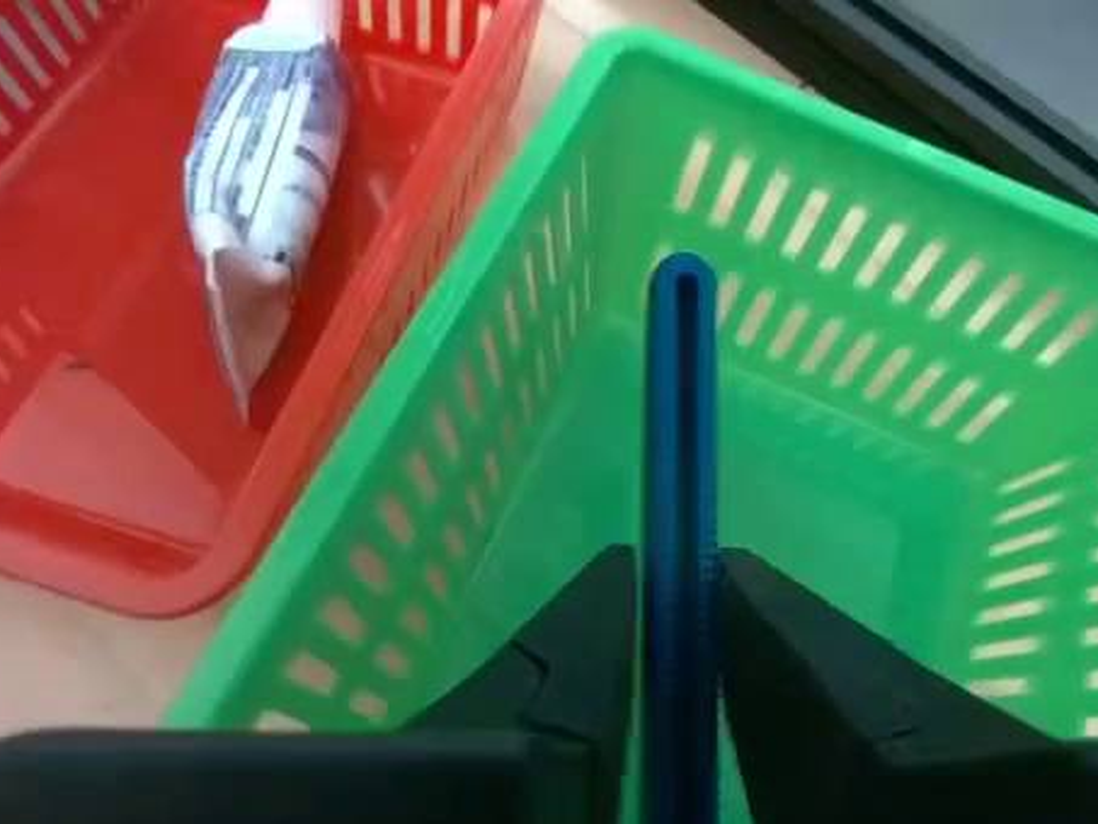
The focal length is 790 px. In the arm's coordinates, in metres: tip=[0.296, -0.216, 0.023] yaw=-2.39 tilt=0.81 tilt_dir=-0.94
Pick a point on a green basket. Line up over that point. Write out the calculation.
Green basket: pixel (1009, 461)
Where the gripper would land: (691, 576)
Error right in the picture ~ 0.066 m
Error up in the picture ~ 0.030 m
Picture right, in the arm's axes = (cos(yaw), sin(yaw)) = (cos(-2.39), sin(-2.39)) = (-0.731, -0.683)
Picture up, in the arm's axes = (-sin(yaw), cos(yaw)) = (0.683, -0.731)
Move = error right * picture right + error up * picture up = 0.066 * (-0.731, -0.683) + 0.030 * (0.683, -0.731) = (-0.028, -0.067) m
Target = tip + move = (0.296, -0.216) + (-0.028, -0.067) = (0.268, -0.283) m
Distance to move = sqrt((-0.028)**2 + (-0.067)**2) = 0.073 m
Lined up to begin with (within 0.02 m)? 0.073 >= 0.02, so no
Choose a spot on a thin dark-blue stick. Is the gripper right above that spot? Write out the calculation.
Thin dark-blue stick: pixel (679, 415)
Where the gripper would land: (691, 576)
Error right in the picture ~ -0.003 m
Error up in the picture ~ 0.020 m
Picture right, in the arm's axes = (cos(yaw), sin(yaw)) = (cos(-2.39), sin(-2.39)) = (-0.731, -0.683)
Picture up, in the arm's axes = (-sin(yaw), cos(yaw)) = (0.683, -0.731)
Move = error right * picture right + error up * picture up = -0.003 * (-0.731, -0.683) + 0.020 * (0.683, -0.731) = (0.016, -0.013) m
Target = tip + move = (0.296, -0.216) + (0.016, -0.013) = (0.312, -0.229) m
Distance to move = sqrt(0.016**2 + (-0.013)**2) = 0.021 m
Lined up (within 0.02 m)? 0.021 >= 0.02, so no
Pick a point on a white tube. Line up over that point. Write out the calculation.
White tube: pixel (262, 180)
Where the gripper would land: (691, 576)
Error right in the picture ~ -0.072 m
Error up in the picture ~ 0.072 m
Picture right, in the arm's axes = (cos(yaw), sin(yaw)) = (cos(-2.39), sin(-2.39)) = (-0.731, -0.683)
Picture up, in the arm's axes = (-sin(yaw), cos(yaw)) = (0.683, -0.731)
Move = error right * picture right + error up * picture up = -0.072 * (-0.731, -0.683) + 0.072 * (0.683, -0.731) = (0.102, -0.003) m
Target = tip + move = (0.296, -0.216) + (0.102, -0.003) = (0.398, -0.219) m
Distance to move = sqrt(0.102**2 + (-0.003)**2) = 0.102 m
Lined up to begin with (within 0.02 m)? 0.102 >= 0.02, so no
